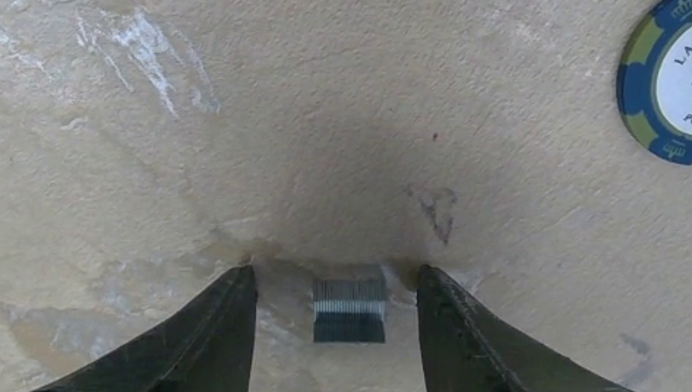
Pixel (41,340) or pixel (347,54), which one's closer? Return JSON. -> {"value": "pixel (347,54)"}
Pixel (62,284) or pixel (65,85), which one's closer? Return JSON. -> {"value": "pixel (65,85)"}
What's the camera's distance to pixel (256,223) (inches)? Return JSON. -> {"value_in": 5.7}
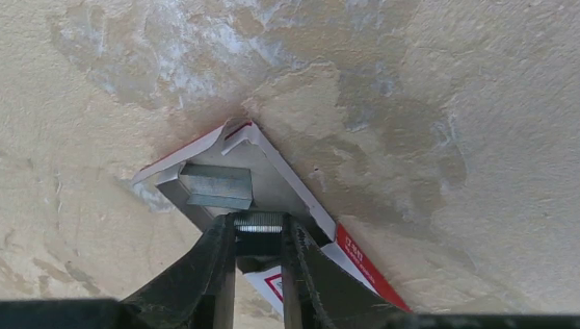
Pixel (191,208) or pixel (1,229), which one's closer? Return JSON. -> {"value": "pixel (191,208)"}
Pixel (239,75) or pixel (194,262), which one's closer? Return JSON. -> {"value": "pixel (194,262)"}
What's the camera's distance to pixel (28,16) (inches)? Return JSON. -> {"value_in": 4.9}
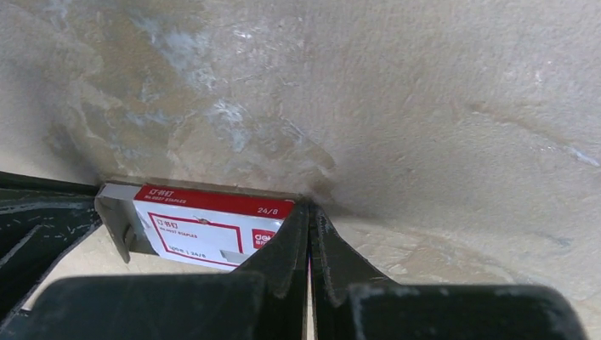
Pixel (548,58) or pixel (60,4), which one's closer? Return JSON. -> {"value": "pixel (548,58)"}
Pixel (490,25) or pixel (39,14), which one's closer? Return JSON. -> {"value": "pixel (490,25)"}
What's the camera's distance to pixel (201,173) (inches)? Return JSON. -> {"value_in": 6.0}
